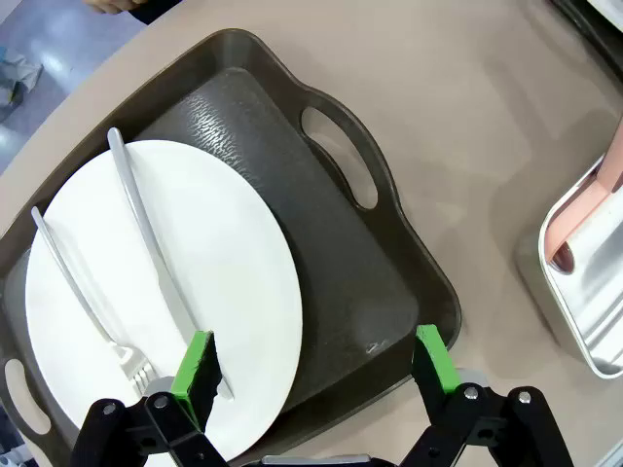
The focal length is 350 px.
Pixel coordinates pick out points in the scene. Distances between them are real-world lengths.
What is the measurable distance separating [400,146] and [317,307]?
0.425 feet

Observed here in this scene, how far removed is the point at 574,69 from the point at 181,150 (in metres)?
0.351

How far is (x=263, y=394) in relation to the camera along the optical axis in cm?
21.8

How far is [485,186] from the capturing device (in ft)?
0.772

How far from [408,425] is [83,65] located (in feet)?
6.204

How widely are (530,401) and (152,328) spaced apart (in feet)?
0.788

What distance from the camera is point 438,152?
24.2 centimetres

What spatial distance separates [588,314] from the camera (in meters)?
0.212

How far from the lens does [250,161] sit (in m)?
0.253

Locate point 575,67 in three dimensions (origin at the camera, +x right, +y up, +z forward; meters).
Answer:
(0.247, 0.160, 0.234)

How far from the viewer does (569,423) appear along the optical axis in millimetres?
204

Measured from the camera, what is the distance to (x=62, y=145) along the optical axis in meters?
0.287

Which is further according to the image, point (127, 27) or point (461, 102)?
point (127, 27)

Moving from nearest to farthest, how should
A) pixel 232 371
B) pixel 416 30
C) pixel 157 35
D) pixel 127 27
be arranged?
pixel 232 371 → pixel 416 30 → pixel 157 35 → pixel 127 27

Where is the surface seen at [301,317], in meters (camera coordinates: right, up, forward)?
(-0.006, -0.049, 0.217)

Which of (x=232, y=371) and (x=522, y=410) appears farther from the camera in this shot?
(x=232, y=371)

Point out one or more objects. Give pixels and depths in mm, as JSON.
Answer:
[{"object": "round white plate", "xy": [235, 273], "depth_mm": 229}, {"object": "dark brown handled tray", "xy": [341, 282], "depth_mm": 235}]

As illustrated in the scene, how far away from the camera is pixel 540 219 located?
0.227m
